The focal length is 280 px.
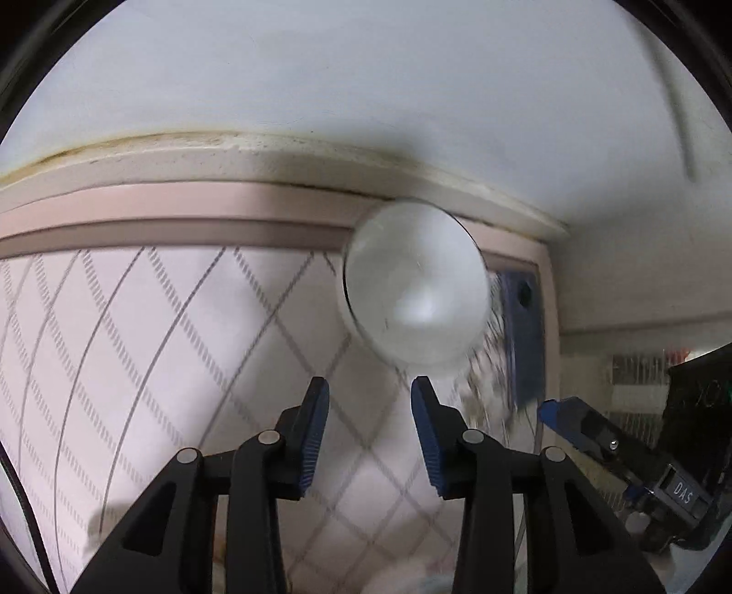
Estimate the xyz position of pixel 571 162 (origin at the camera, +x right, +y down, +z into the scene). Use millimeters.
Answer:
(178, -129, 172)

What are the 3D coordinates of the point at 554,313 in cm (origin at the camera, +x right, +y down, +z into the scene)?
(26.2, 0.5, 33.2)

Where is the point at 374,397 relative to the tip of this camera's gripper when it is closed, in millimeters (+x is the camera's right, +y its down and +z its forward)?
(5, 34, 81)

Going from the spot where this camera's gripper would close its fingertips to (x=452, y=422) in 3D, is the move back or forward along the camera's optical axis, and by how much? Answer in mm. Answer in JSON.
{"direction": "back", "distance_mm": 46}

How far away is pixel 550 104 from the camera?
114mm

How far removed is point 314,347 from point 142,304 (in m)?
0.132

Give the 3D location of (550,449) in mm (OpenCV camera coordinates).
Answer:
(55, 42, 63)

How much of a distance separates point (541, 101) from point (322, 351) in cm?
23.2

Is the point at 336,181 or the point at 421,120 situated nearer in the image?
the point at 421,120

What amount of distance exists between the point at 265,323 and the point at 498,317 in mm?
232

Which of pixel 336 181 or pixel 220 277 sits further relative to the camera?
pixel 336 181

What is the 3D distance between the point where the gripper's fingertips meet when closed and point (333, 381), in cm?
7.6

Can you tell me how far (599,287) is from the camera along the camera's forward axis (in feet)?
0.987

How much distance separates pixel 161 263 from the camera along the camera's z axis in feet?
0.515

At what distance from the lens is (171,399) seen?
0.493 feet

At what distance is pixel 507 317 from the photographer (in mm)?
283

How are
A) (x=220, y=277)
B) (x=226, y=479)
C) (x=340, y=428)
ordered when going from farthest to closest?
(x=340, y=428), (x=220, y=277), (x=226, y=479)

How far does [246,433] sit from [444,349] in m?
0.150

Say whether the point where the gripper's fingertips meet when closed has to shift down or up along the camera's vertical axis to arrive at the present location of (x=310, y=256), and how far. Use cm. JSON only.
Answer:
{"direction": "up", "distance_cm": 7.4}

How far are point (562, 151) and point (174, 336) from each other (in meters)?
0.327

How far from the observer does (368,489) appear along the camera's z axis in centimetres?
19.9

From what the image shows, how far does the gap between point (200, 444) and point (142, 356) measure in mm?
73

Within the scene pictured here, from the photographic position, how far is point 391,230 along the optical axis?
0.593 ft

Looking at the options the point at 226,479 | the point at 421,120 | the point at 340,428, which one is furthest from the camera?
the point at 340,428

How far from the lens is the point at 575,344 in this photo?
0.383m

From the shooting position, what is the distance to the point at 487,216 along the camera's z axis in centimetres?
27.7

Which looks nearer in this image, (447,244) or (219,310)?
(219,310)
